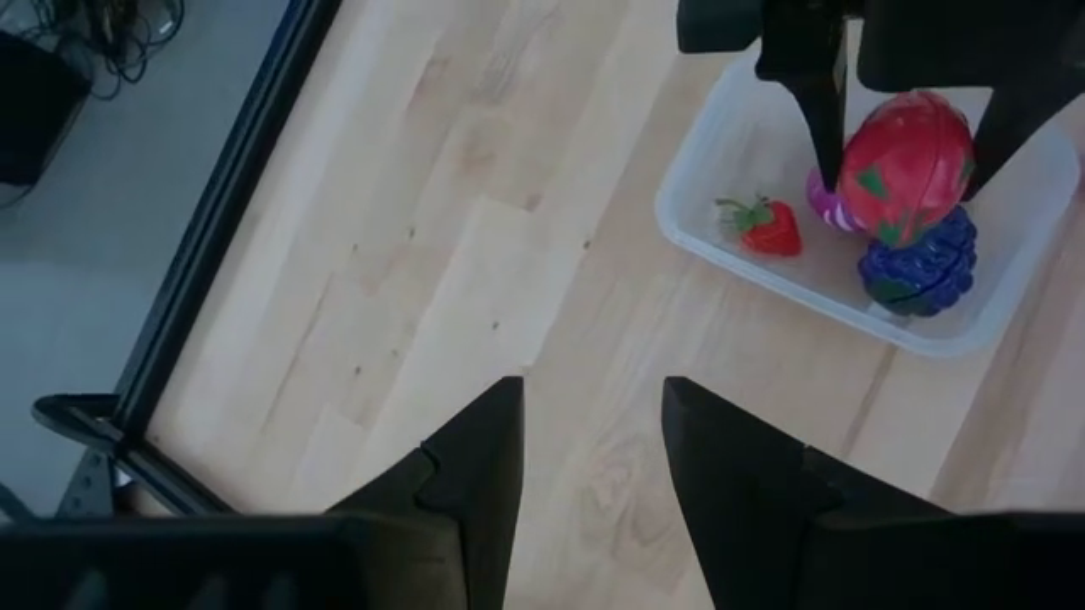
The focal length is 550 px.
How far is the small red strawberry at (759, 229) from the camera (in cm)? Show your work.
Physical span ≈ 3.0 cm
Edge pixels: (757, 202), (761, 253)
Apparent span = √((761 − 757)² + (253 − 202)²) = 51 px
Distance = focal length × physical span / apparent span = 550 × 3.0 / 51 = 32.4 cm
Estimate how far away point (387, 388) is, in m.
0.405
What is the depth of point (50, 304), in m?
1.861
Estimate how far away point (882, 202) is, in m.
0.220
